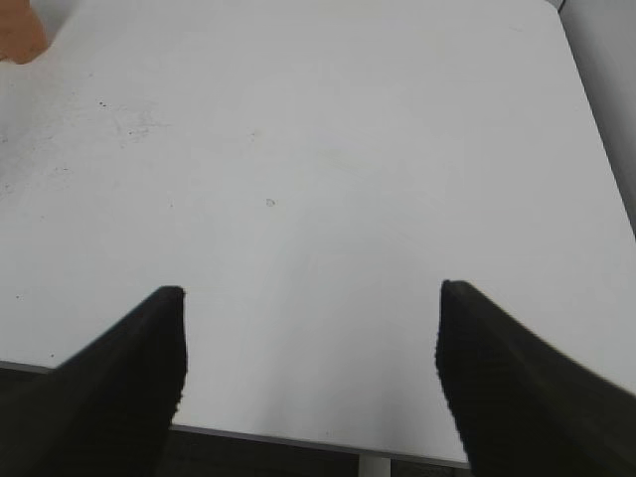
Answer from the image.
<question>please estimate depth for the spot at pixel (x=331, y=146)
[A] 0.472 metres
[B] 1.034 metres</question>
<answer>[A]</answer>
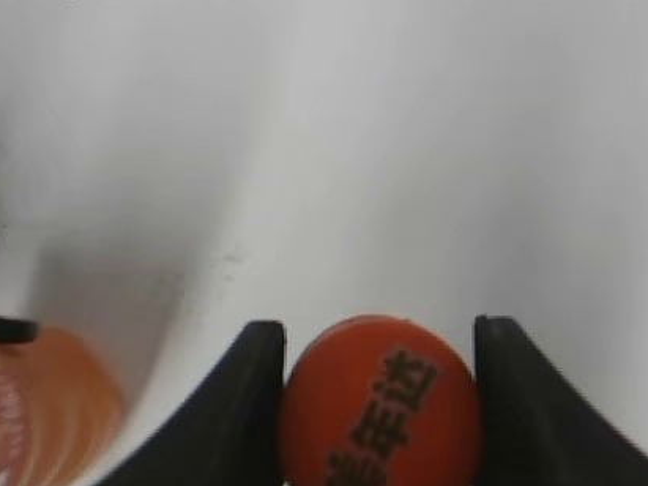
<question>please estimate depth for the spot at pixel (x=580, y=445)
[A] 0.039 metres
[B] 0.172 metres
[C] 0.018 metres
[D] 0.082 metres</question>
<answer>[D]</answer>
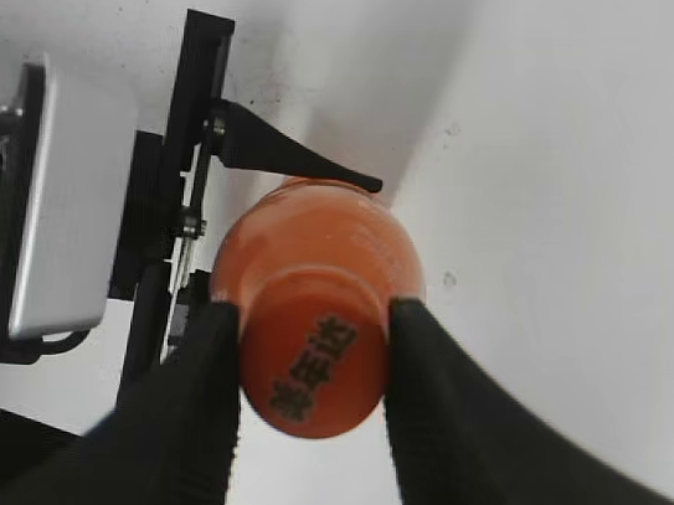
<question>please estimate depth for the spot at pixel (x=188, y=147)
[A] 0.081 metres
[B] 0.132 metres
[C] 0.216 metres</question>
<answer>[C]</answer>
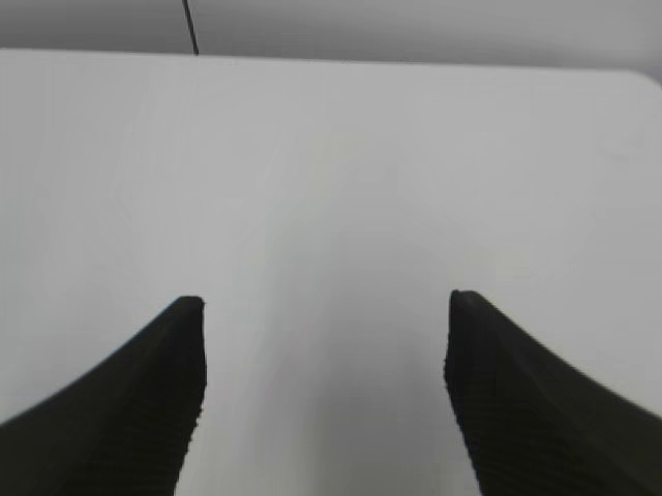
<question>please estimate depth for the spot at pixel (x=202, y=150)
[A] 0.204 metres
[B] 0.326 metres</question>
<answer>[B]</answer>
